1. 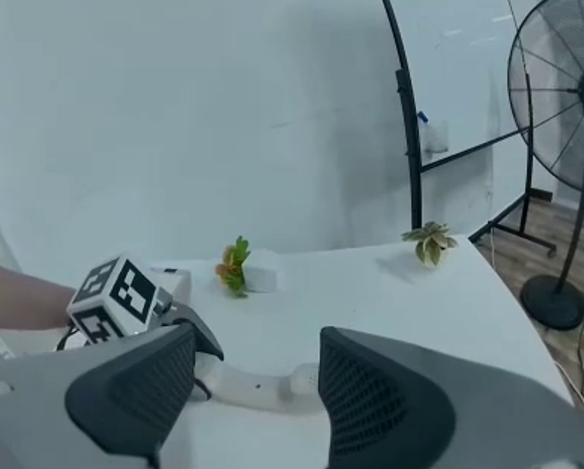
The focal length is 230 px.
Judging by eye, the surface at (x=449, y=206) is 1258 millimetres from the camera.
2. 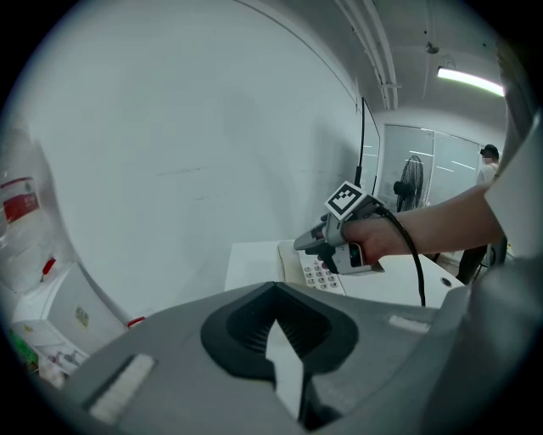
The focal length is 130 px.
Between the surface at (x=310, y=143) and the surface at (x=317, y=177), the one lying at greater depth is the surface at (x=317, y=177).
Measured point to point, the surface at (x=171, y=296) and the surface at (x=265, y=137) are 931 millimetres apart.
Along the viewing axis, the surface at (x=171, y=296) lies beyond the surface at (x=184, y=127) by 131 millimetres.
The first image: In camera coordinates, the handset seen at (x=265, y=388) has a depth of 260 millimetres.
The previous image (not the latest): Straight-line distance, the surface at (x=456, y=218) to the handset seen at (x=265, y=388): 1551 millimetres.
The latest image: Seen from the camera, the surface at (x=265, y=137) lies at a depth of 586 millimetres.
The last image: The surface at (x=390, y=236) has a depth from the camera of 156 millimetres.
